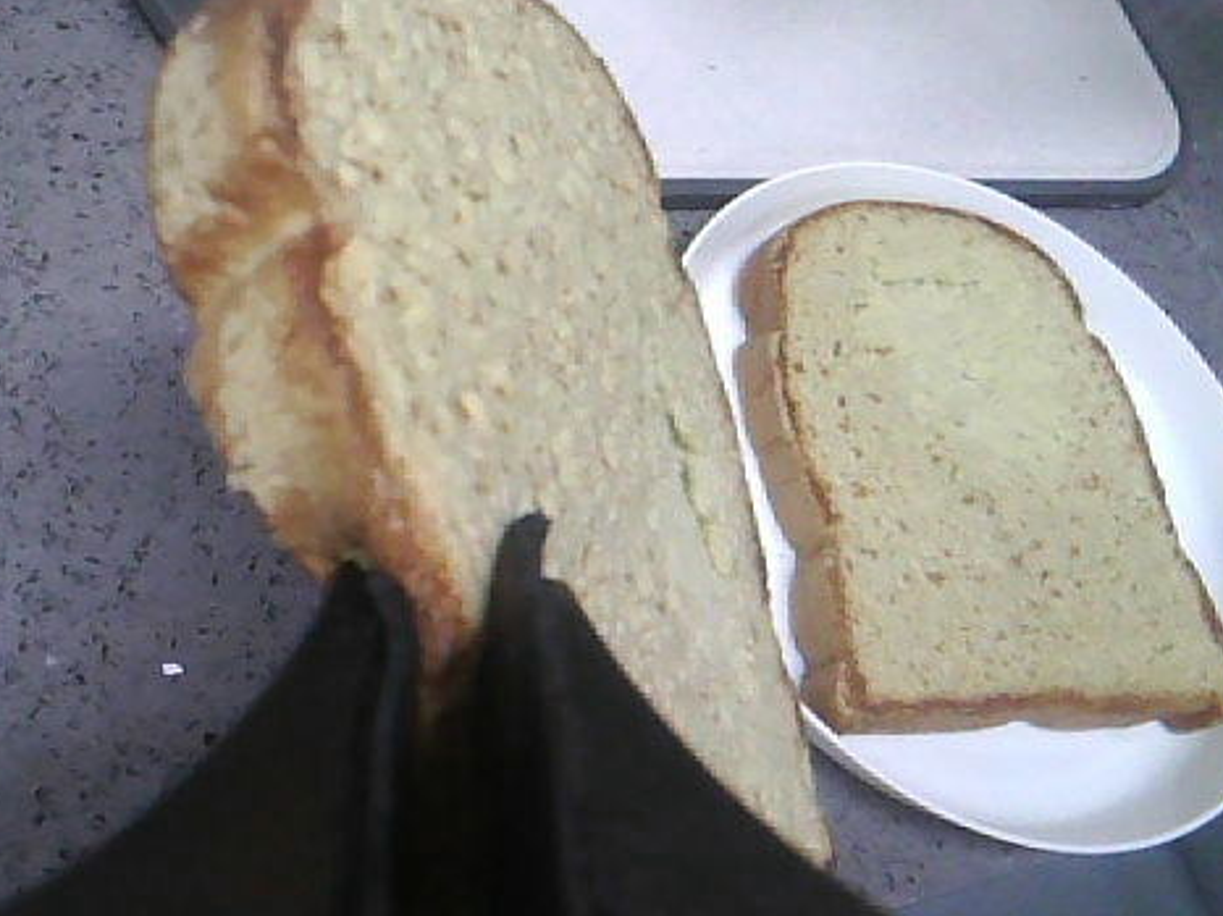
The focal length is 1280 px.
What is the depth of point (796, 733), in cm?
17.7
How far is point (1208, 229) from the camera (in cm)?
43.3
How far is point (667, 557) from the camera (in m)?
0.156
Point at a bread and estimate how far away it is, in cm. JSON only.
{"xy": [995, 570], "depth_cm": 30.8}
